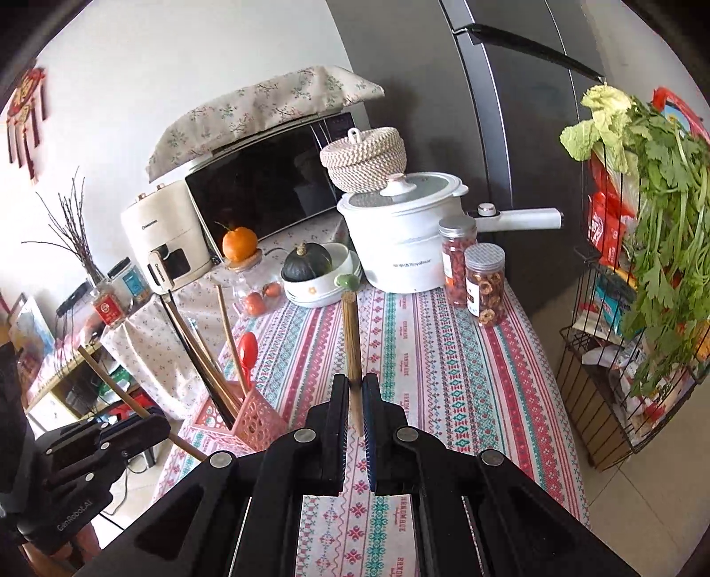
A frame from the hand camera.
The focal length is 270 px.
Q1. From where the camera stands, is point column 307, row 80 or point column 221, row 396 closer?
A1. Point column 221, row 396

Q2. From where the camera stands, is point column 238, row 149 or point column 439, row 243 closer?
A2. Point column 439, row 243

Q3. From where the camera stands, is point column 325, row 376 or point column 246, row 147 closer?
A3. Point column 325, row 376

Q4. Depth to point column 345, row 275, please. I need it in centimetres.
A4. 49.6 centimetres

